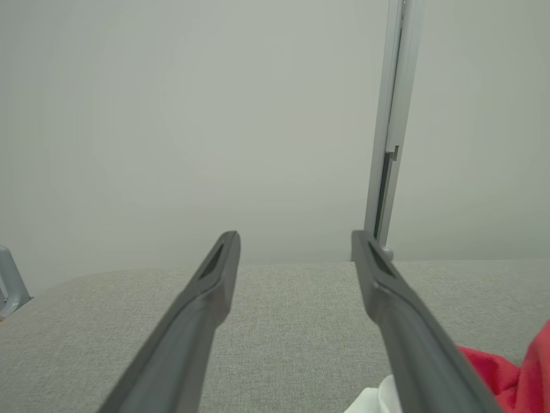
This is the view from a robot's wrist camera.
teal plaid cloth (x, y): Teal plaid cloth not visible
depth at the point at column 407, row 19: 557 mm
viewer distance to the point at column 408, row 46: 569 mm
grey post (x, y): column 394, row 127
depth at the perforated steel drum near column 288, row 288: No perforated steel drum visible
